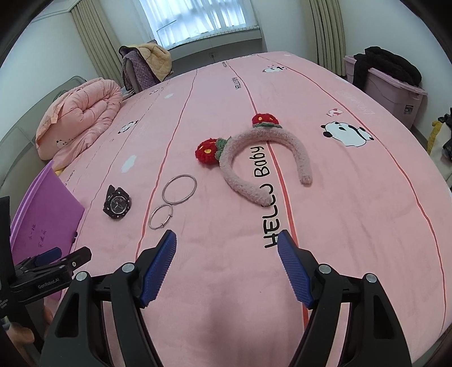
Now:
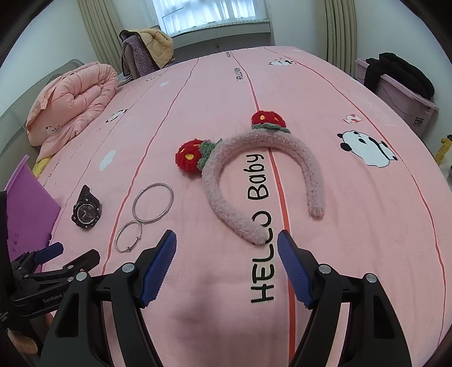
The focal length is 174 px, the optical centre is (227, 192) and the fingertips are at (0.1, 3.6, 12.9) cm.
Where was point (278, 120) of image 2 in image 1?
[272, 119]
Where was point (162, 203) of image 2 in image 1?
[188, 188]
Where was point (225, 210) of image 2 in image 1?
[240, 183]
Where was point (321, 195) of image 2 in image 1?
[308, 168]
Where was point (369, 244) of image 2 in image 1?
[350, 200]
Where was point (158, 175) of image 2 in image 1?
[181, 169]
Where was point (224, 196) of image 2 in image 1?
[237, 175]
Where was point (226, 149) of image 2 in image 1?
[235, 143]
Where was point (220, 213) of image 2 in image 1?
[236, 186]
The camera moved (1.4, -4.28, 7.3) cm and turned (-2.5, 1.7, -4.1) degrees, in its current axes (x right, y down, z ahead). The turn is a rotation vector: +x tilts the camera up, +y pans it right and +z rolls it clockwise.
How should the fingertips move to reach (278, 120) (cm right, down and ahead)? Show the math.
Same point in image 1: (272, 119)
Lens distortion: small
With the camera's turn undone = (272, 119) rotated by (2.5, -1.7, 4.1) degrees = (273, 114)
Parallax in y = 114 - 120 = -6 px, too small to triangulate
Estimated depth: about 24.8 cm
Right of the camera: about 8.1 cm
Down from the camera: about -11.3 cm
From the fingertips = (right, down, depth) - fingertips = (8.1, -11.3, 24.8) - (0.1, 3.6, 12.9) = (8.0, -14.9, 11.9) cm
Between the fingers? no
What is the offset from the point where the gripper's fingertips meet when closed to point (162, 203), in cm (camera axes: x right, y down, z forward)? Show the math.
Same point in image 1: (188, 188)
Lens distortion: small
With the camera's turn undone = (188, 188) rotated by (2.5, -1.7, 4.1) degrees = (183, 177)
Parallax in y = 177 - 203 = -26 px
Pixels from centre = 177 - 192 = -15 px
Depth = (focal length * move down - pixels from centre * move ahead) / parallax = (174 * (-4.28) - (-15) * 7.3) / (-26) = (-744.72 - (-109.5)) / (-26) = -635.22 / (-26) = 24.4 cm
Right of the camera: about -9.5 cm
Down from the camera: about 1.6 cm
From the fingertips = (right, down, depth) - fingertips = (-9.5, 1.6, 24.4) - (0.1, 3.6, 12.9) = (-9.6, -2.0, 11.5) cm
Between the fingers? no
